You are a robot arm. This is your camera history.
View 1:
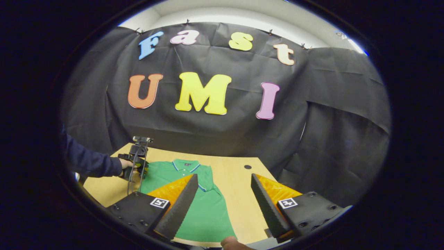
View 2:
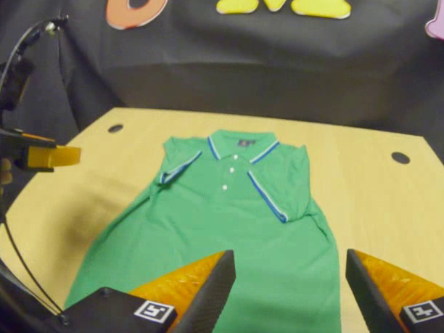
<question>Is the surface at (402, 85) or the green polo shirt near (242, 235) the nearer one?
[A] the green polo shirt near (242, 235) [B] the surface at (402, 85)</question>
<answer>[A]</answer>
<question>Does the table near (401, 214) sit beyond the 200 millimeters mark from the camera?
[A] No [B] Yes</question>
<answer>[B]</answer>
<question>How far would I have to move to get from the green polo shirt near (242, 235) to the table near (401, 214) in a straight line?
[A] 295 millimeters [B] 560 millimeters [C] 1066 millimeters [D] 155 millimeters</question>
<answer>[A]</answer>
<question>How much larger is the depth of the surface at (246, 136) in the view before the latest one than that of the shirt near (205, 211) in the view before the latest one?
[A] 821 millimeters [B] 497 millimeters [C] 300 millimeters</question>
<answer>[B]</answer>
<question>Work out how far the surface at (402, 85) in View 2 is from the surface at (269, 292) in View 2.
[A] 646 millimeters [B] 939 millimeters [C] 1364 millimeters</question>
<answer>[A]</answer>
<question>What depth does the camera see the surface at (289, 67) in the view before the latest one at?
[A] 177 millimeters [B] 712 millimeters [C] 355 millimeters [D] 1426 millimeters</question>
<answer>[B]</answer>
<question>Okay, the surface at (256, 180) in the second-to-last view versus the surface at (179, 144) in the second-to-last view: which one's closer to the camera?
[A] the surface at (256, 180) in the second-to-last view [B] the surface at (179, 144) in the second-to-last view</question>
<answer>[A]</answer>
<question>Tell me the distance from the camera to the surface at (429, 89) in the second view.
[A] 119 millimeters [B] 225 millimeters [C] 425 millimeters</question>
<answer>[C]</answer>
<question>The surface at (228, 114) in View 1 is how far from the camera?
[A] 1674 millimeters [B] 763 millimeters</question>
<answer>[B]</answer>
